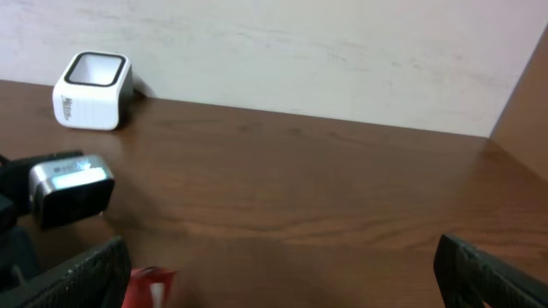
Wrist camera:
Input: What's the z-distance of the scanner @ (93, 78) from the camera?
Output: Maybe 46.5 cm.
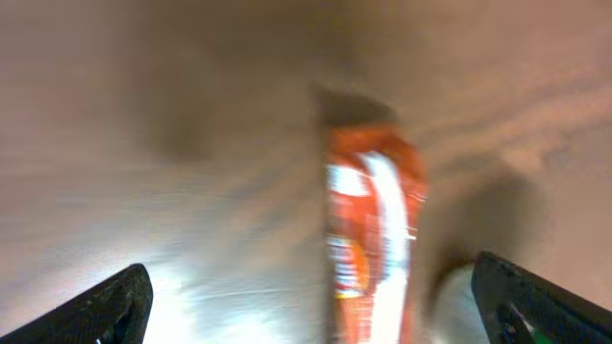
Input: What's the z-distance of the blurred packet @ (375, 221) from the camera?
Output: Maybe 15.9 cm.
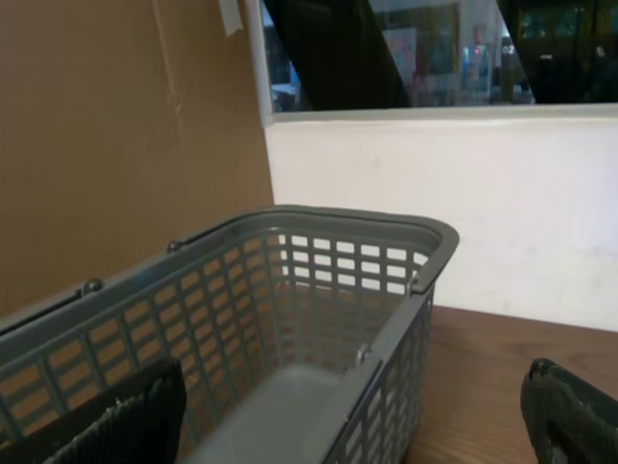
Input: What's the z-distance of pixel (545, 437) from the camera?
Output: Maybe 7.9 cm.
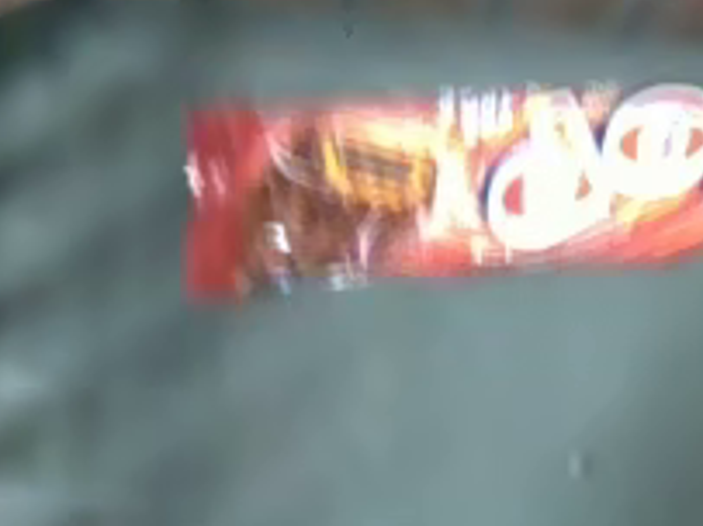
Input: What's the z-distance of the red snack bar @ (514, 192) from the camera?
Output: Maybe 29.3 cm.
